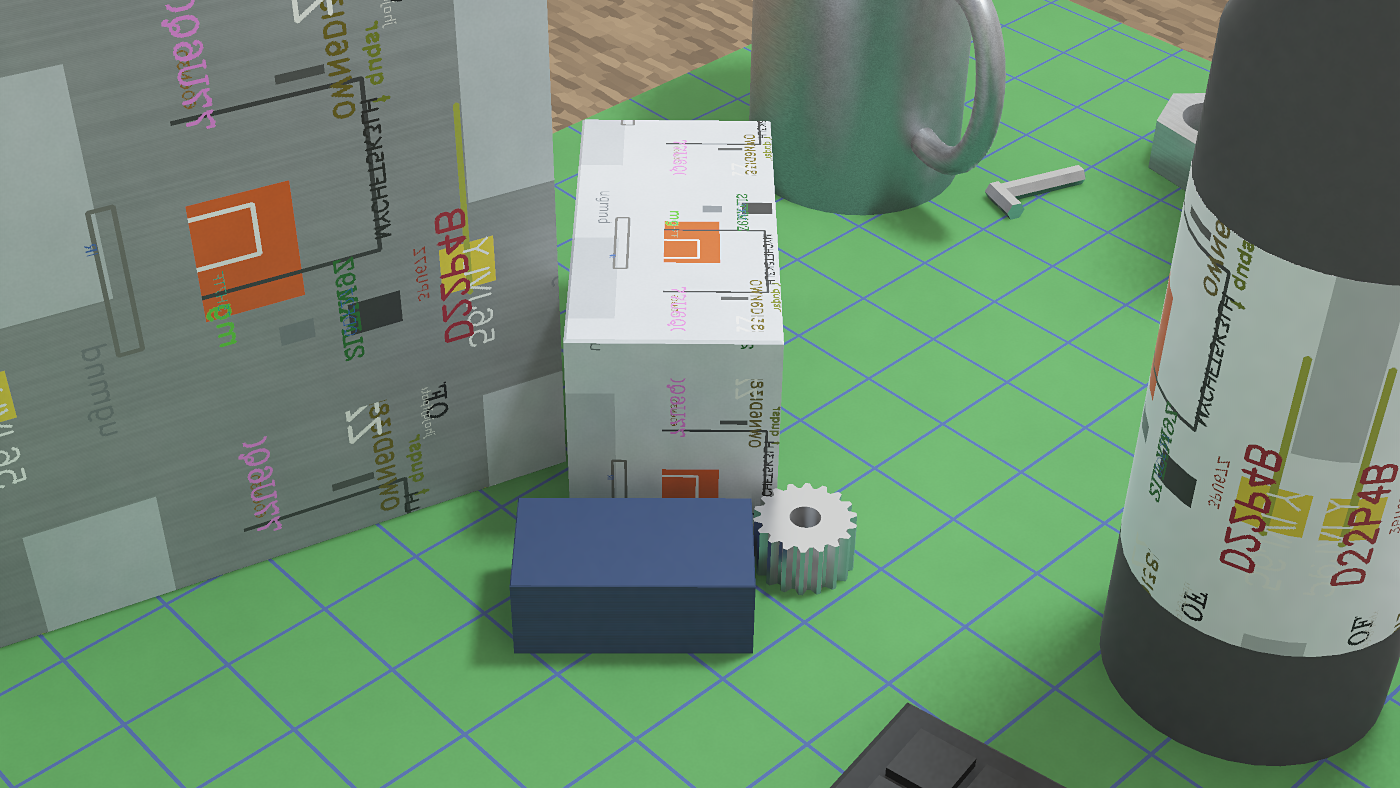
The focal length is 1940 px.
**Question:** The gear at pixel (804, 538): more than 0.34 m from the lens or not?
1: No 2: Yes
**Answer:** 2

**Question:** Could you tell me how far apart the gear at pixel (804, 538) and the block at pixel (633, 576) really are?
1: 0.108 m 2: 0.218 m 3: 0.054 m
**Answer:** 3

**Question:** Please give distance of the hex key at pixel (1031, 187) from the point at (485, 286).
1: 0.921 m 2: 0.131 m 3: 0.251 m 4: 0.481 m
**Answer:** 3

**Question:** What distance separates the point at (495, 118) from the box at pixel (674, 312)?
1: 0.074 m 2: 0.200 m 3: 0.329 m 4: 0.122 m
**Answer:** 1

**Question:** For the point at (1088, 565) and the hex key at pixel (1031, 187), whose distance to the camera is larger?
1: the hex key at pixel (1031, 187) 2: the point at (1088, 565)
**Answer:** 1

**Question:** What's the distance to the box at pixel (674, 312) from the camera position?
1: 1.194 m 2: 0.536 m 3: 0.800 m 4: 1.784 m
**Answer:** 2

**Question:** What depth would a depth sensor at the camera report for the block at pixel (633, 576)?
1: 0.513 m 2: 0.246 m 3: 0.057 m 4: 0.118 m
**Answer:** 1

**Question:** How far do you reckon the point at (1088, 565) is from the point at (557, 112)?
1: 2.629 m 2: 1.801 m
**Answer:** 2

